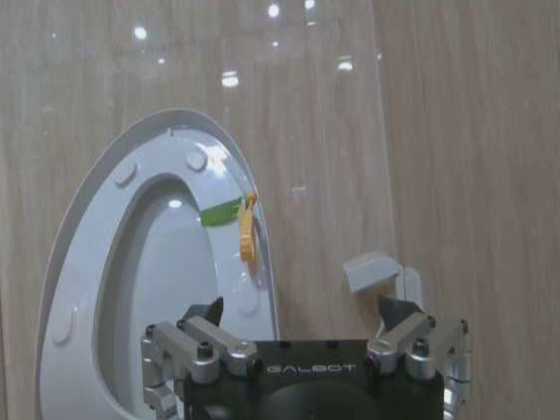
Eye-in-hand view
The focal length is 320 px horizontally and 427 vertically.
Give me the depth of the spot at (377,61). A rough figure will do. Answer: approx. 33 inches
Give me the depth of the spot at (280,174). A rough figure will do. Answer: approx. 34 inches
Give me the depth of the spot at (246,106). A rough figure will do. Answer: approx. 34 inches
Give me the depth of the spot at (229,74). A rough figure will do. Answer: approx. 34 inches
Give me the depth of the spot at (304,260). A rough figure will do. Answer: approx. 33 inches
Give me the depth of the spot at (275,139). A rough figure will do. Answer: approx. 34 inches
